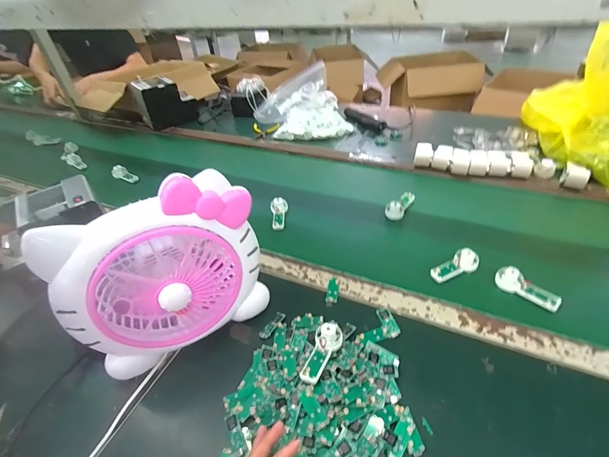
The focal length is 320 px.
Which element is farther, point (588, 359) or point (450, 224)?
point (450, 224)

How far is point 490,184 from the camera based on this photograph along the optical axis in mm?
808

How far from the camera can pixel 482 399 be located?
1.379 feet

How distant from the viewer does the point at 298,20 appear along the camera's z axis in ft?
1.181

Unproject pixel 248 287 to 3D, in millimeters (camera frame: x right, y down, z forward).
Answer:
(-86, 90, 495)

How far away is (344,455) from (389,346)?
0.525ft

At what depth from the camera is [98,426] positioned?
0.420 meters

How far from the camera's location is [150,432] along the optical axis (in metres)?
0.428

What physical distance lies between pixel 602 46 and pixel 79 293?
3.852ft

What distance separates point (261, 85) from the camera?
1225 millimetres

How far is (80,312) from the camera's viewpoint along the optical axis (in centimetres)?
38.8

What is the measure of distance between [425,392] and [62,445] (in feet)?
1.544

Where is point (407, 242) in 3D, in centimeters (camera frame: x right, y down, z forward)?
(22.4, 3.0, 70.7)

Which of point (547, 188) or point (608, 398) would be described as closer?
point (608, 398)

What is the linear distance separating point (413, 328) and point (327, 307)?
14.0 cm

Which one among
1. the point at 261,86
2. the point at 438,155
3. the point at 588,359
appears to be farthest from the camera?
the point at 261,86

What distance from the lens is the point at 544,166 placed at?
0.767 meters

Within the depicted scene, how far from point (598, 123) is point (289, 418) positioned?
99.4 centimetres

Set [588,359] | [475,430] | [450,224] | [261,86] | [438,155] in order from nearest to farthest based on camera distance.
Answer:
[475,430] < [588,359] < [450,224] < [438,155] < [261,86]

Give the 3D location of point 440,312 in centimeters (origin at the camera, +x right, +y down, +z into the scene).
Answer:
(21.9, 13.5, 52.0)

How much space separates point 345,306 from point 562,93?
0.878 m

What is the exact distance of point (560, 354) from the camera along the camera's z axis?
0.453 meters

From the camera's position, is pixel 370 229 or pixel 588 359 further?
pixel 370 229
